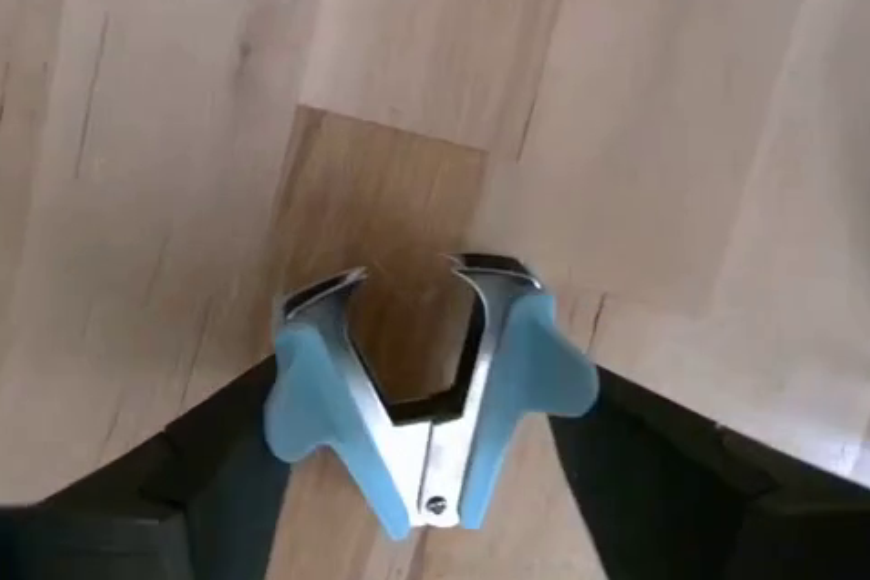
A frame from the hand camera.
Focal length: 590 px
Input: What left/right and up/down correction puts the blue staple remover seen at (424, 409) dead ahead of the jaws?
Output: 0.2 cm left and 0.4 cm down.
